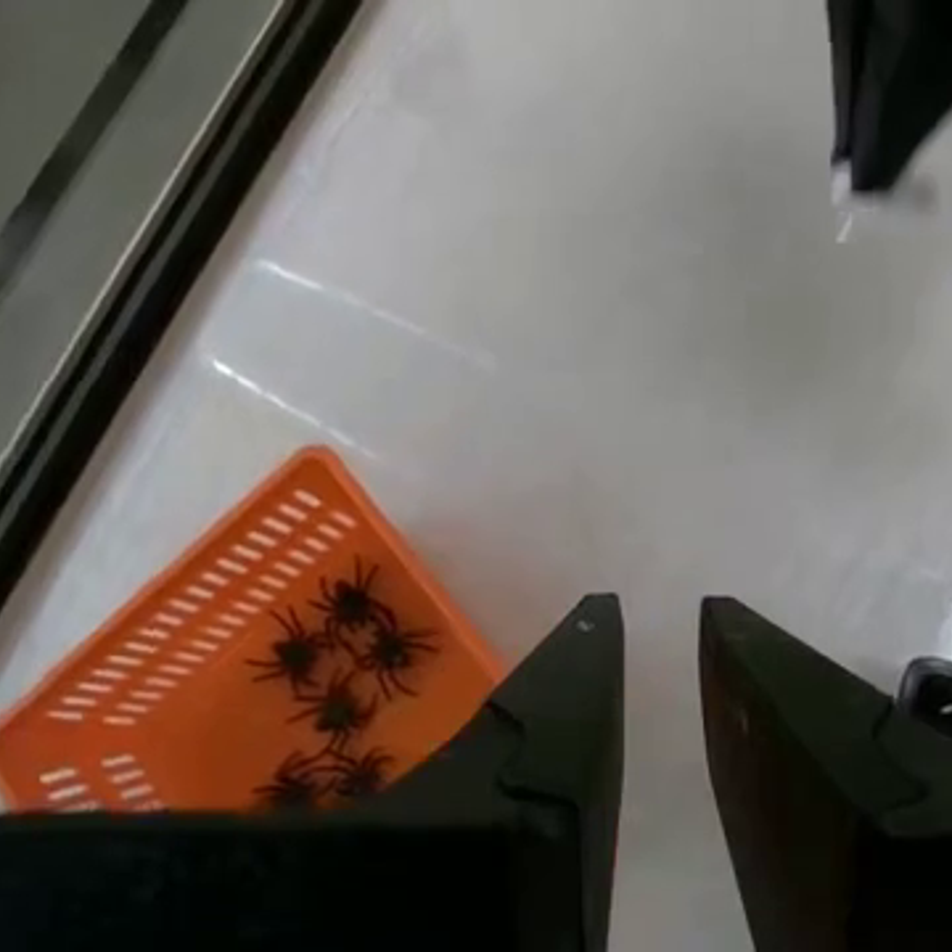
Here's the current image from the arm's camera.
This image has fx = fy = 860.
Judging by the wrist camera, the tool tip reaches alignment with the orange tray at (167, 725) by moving down.
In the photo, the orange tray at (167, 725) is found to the left of the gripper.
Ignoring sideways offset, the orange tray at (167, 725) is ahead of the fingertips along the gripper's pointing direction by 177 millimeters.
